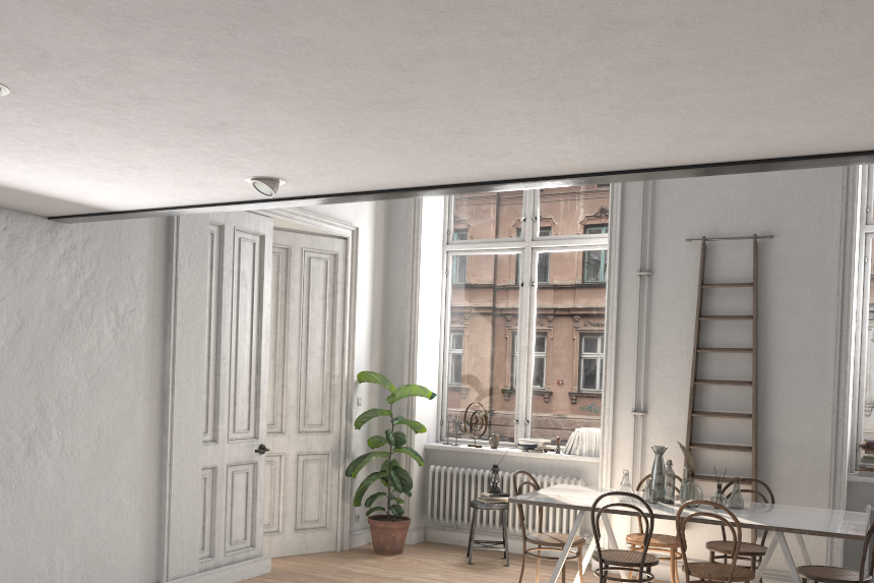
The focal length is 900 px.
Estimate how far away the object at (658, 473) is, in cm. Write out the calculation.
Opposite edges: (659, 445), (657, 502)
True size ~ 40.6 cm
Size in the image = sqrt((659 - 657)**2 + (502 - 445)**2) = 57 px
Distance from the camera = focal length * true size / size in the image = 900 * 40.6 / 57 = 641.1 cm
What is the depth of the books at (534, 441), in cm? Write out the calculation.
Opposite edges: (518, 441), (551, 441)
True size ~ 30.5 cm
Size in the image = 551 - 518 = 33 px
Distance from the camera = focal length * true size / size in the image = 900 * 30.5 / 33 = 831.8 cm
